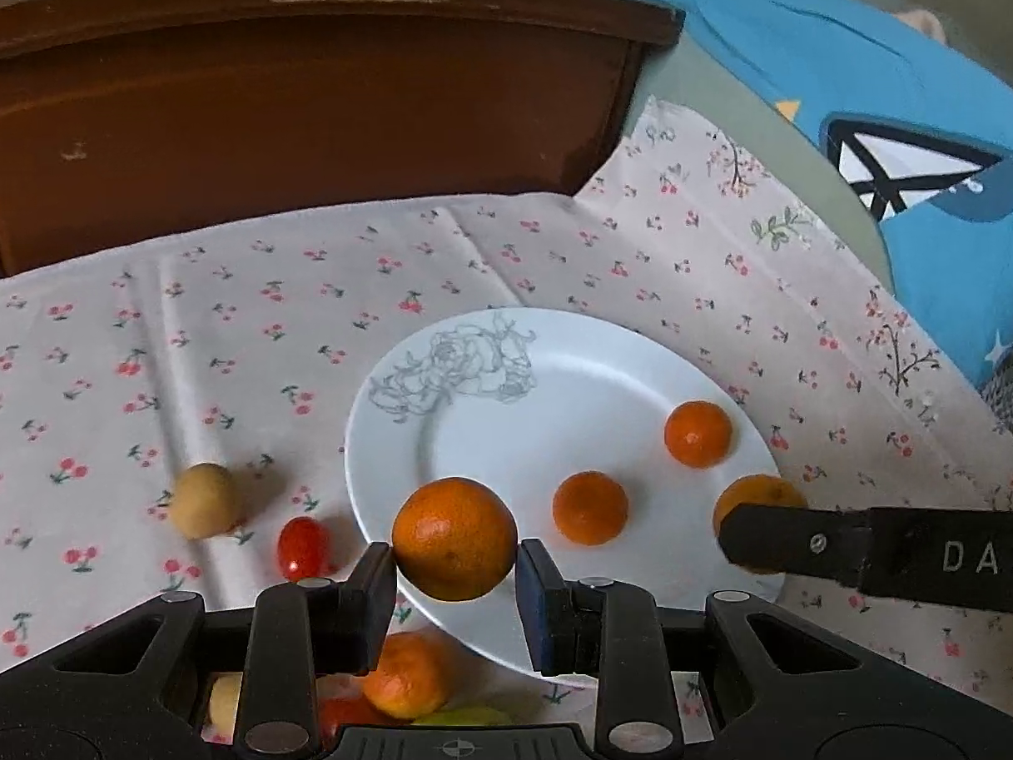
If I poke the cherry-print cloth at (43, 372) on its right side, will it slide toward the centre of the photo?
no
If the tangerine at (454, 538) had been mistakenly moved to exactly where the red tomato at (301, 546) is, which way would it need to go back in the image, right or left?
right
Would lifting the tan round fruit at (203, 500) straight up in the picture leave it on the right side of the image?
no
Which way does the red tomato at (301, 546) slide in the picture if it's pulled away from the tangerine at (454, 538), left or right?
left
